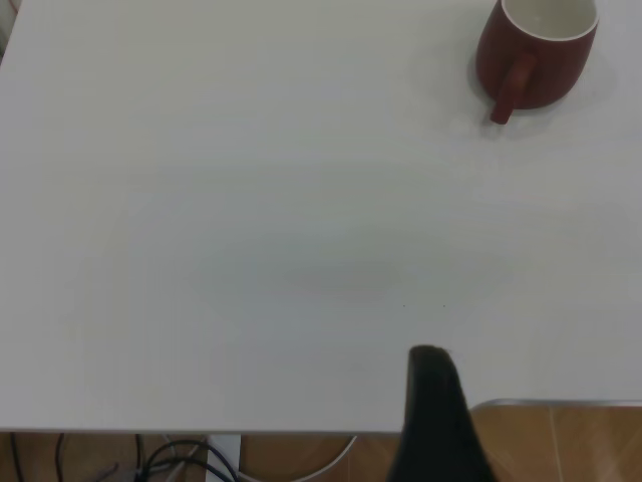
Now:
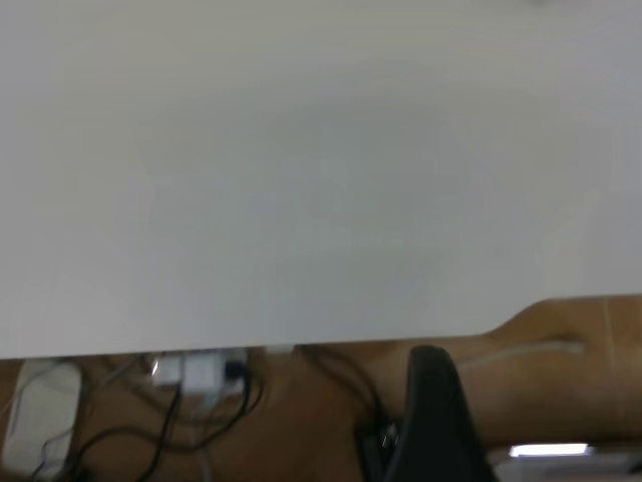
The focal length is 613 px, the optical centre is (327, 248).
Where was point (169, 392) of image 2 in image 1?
out of view
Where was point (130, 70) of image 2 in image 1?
[119, 161]
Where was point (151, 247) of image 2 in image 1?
[110, 321]
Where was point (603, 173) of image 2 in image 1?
[547, 285]
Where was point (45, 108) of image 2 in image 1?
[31, 187]
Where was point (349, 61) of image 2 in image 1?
[321, 171]
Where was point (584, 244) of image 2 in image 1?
[530, 349]
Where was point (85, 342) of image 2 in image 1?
[24, 413]
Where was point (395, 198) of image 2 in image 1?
[355, 292]
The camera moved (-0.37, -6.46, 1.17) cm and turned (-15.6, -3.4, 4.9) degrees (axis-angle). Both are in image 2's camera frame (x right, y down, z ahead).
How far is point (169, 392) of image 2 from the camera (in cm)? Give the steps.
Match in image 1: out of view, so can't triangulate
Depth by eye ≈ 143.2 cm
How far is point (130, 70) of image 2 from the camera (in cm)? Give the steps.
Match in image 1: (119, 161)
Lens distortion: small
Corrected for the turn = (119, 161) rotated by (15.6, 3.4, -4.9) degrees = (131, 1)
Disparity in y = 1 - 70 = -69 px
Pixels from centre = 1 - 248 = -247 px
Depth = (focal length * move down - pixels from centre * move ahead) / disparity = (613 * (-6.46) - (-247) * 1.17) / (-69) = (-3959.98 - (-288.99)) / (-69) = -3670.99 / (-69) = 53.2 cm
